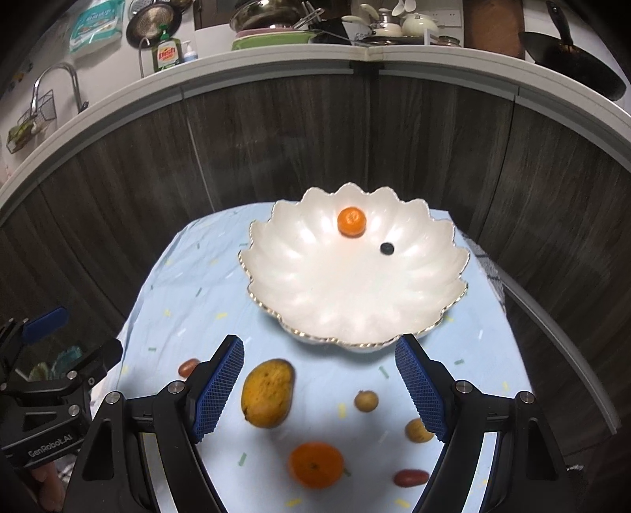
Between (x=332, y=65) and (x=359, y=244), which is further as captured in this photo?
(x=332, y=65)

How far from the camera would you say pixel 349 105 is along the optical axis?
51.0 cm

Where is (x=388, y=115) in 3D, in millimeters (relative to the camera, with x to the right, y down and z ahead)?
(171, -384, 490)

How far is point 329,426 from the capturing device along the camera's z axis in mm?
203

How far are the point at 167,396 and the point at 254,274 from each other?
217 mm

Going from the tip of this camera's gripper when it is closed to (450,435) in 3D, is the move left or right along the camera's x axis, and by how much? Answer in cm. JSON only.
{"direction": "right", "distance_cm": 4.0}

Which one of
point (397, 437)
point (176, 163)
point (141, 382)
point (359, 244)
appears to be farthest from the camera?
point (176, 163)

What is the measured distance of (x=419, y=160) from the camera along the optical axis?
0.48 metres

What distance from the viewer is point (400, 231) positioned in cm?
36.6

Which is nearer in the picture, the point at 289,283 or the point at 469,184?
the point at 289,283

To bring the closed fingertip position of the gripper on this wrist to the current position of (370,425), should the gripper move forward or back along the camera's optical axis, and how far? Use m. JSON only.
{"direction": "forward", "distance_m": 0.071}

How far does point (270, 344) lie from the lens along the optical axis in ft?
0.89

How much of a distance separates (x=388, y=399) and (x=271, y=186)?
0.53 meters

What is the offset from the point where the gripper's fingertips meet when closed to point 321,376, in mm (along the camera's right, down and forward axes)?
(2, 76, 113)

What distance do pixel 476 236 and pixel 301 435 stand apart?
1.531ft

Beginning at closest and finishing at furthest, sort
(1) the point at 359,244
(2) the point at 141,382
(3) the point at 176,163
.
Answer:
1. (2) the point at 141,382
2. (1) the point at 359,244
3. (3) the point at 176,163

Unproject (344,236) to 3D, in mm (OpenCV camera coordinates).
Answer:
(42, -56, 389)

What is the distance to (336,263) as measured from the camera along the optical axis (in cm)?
35.3

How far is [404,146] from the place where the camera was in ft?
1.64

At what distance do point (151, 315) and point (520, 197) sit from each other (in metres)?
0.62

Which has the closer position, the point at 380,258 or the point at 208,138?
the point at 380,258

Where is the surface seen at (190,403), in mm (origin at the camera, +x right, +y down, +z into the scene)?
(-43, 44, 64)

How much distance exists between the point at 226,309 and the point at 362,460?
248 mm

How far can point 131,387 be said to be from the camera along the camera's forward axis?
218 mm

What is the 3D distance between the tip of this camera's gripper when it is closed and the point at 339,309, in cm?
16.7

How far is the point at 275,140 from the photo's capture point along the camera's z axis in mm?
494

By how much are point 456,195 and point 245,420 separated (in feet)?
1.72
